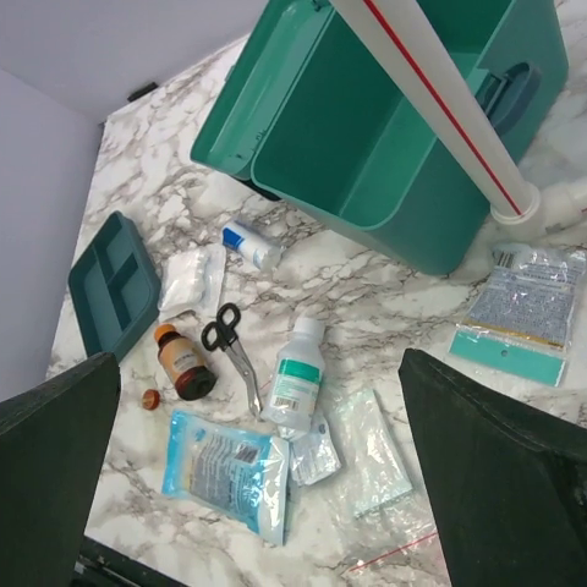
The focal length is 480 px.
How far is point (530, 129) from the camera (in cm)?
37.0
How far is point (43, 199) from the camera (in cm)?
88.2
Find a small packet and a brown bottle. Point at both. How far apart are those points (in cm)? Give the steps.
Small packet: at (515, 329), depth ≈ 35.1 cm
Brown bottle: at (186, 369), depth ≈ 52.1 cm
Offset across the image ≈ 27.9 cm
Depth offset = 52.1 − 35.1 = 17.0 cm
Straight-line distance = √(offset across the image² + depth offset²) = √(27.9² + 17.0²) = 32.7 cm
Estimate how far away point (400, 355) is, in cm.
41.3
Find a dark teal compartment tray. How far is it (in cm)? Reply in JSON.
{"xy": [113, 280], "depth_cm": 70.7}
